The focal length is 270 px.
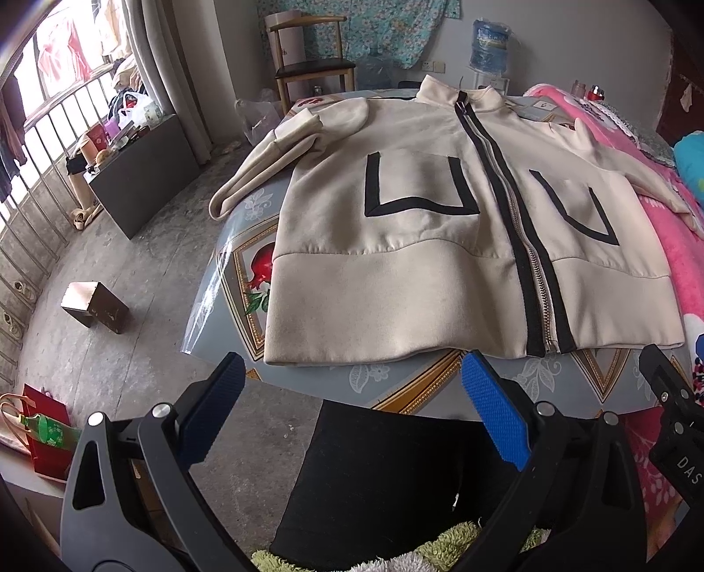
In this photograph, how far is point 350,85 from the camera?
1141 millimetres

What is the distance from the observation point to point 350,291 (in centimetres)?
20.6

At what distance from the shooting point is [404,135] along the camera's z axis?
0.361 meters

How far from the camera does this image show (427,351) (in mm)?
167

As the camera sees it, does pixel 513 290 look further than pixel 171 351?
No

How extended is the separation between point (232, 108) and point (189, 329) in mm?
1663

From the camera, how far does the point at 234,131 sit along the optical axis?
143.9 centimetres

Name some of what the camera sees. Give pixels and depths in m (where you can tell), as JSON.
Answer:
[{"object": "cream zip-up jacket", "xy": [396, 273], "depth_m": 0.207}, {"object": "wooden chair", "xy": [312, 66], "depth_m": 1.074}, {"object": "dark cabinet", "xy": [141, 171], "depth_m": 0.927}, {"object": "patterned table", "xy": [396, 383], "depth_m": 0.178}, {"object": "small box", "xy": [94, 303]}, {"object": "water dispenser", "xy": [488, 44]}]

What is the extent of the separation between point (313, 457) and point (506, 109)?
2.230ft

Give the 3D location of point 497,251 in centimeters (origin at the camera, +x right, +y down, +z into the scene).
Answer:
(12.7, -2.6, 21.5)

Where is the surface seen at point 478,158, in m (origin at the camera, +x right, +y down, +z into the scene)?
(0.169, -0.165, 0.314)

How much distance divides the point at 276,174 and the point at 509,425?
355 millimetres

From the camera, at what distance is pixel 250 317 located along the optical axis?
21.0 centimetres

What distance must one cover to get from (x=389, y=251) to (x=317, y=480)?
20.9 cm

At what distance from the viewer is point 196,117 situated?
1.201 meters

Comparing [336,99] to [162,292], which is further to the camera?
[162,292]

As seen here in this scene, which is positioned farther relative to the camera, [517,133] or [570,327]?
[517,133]

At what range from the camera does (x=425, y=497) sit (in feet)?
0.548
